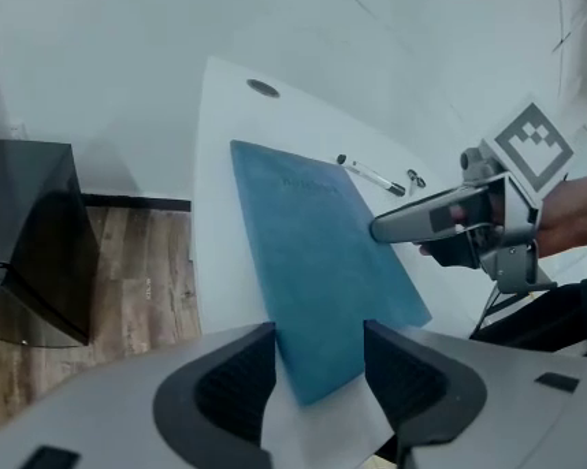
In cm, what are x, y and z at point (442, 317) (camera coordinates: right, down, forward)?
(17.5, 10.4, 20.2)

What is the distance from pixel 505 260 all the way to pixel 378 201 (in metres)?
0.185

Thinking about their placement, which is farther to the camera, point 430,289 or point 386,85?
point 386,85

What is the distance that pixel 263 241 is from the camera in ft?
0.459

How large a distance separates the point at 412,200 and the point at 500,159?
0.282m

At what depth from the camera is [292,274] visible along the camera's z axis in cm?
13.2

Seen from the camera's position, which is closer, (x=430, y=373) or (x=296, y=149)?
(x=430, y=373)

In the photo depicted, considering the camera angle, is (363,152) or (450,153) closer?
(363,152)

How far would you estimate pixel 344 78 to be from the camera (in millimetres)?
621

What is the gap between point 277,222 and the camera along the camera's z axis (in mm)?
152

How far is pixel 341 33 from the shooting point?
0.478 metres

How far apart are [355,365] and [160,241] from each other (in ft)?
3.223

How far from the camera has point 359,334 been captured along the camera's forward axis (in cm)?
11.6

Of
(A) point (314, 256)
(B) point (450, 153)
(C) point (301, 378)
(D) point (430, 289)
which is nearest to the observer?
(C) point (301, 378)

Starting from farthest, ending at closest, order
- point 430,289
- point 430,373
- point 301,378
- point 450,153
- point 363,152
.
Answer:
point 450,153, point 363,152, point 430,289, point 301,378, point 430,373

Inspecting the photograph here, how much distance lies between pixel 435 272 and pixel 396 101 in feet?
2.787

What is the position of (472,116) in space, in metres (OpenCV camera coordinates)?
(1.103, -0.731, 0.889)

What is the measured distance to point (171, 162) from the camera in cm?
75.3

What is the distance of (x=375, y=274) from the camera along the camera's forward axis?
171 mm

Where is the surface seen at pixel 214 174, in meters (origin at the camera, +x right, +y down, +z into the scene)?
(-0.067, -0.050, 0.166)

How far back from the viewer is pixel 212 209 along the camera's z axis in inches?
5.80

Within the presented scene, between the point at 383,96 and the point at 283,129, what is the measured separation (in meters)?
0.726

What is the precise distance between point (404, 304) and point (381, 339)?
0.109 m
